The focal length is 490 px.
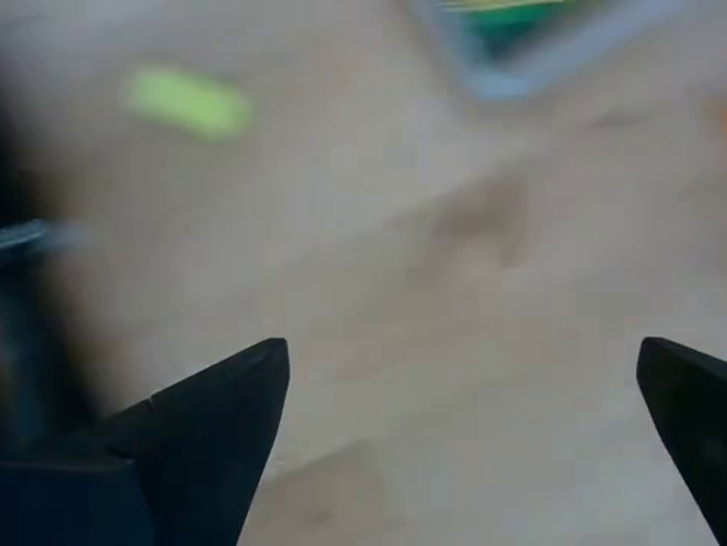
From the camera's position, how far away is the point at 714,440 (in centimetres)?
7.2

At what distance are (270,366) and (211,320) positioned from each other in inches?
6.58

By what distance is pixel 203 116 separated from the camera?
9.78 inches

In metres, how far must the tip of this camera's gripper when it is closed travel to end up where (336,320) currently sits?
0.145

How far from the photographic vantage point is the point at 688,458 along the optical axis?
0.079 meters

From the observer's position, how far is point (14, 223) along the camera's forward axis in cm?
24.2

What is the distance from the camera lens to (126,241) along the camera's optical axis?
0.257 metres

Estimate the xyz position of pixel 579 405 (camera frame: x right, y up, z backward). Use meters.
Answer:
(0.110, -0.068, -0.240)

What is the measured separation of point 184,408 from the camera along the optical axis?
7.4cm

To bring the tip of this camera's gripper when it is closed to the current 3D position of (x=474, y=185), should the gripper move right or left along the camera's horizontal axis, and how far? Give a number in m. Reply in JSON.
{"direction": "right", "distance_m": 0.035}

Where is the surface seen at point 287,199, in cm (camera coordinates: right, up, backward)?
(-3.7, 3.6, -24.9)

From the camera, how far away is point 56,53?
25.6 cm

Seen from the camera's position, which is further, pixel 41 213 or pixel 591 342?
pixel 41 213

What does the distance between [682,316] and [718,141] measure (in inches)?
3.51

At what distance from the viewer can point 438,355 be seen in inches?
9.66

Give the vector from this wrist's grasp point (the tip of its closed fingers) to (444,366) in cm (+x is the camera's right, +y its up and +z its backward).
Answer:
(2.1, -2.7, -13.8)

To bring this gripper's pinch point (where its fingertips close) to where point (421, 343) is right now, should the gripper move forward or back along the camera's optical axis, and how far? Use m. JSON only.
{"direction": "forward", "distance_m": 0.138}

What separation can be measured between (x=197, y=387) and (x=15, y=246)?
0.677 ft

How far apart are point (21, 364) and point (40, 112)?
0.123 meters

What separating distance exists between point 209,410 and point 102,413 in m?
0.219

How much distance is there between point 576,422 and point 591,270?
0.078 m

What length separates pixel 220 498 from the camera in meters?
0.080

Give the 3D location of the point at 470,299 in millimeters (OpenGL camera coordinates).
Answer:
(54, -13, -243)
